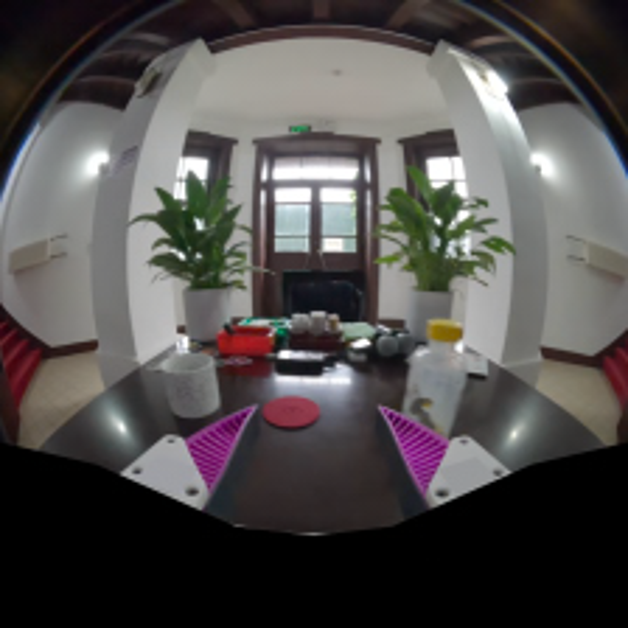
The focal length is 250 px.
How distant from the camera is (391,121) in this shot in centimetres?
276.8

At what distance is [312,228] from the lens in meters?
3.605

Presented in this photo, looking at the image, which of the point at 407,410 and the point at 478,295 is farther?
the point at 478,295

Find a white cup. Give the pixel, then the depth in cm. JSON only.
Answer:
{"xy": [194, 385], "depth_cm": 31.0}

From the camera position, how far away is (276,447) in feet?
0.904

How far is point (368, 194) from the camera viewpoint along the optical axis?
3.277m

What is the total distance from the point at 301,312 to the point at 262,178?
2962mm

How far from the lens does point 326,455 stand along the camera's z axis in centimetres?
26.1

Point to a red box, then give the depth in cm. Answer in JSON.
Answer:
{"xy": [248, 343], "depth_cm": 57.6}

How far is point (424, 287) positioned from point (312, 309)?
1.835 feet

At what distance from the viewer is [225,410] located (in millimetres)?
349

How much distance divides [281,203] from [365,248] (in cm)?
148.1

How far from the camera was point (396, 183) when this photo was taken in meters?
3.085

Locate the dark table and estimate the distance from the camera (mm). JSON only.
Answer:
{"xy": [309, 463], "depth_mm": 246}

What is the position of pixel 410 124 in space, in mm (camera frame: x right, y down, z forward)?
(1484, -2909, 2700)

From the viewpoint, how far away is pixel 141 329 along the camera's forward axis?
113.0 cm

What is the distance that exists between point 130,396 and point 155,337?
1.117 metres

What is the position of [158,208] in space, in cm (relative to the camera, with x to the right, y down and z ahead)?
(-96.3, -64.2, 118.0)

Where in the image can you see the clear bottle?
(441,374)

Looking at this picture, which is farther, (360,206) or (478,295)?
(360,206)

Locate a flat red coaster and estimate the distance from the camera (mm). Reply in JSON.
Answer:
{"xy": [292, 413], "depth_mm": 346}

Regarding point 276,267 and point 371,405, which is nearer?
point 371,405
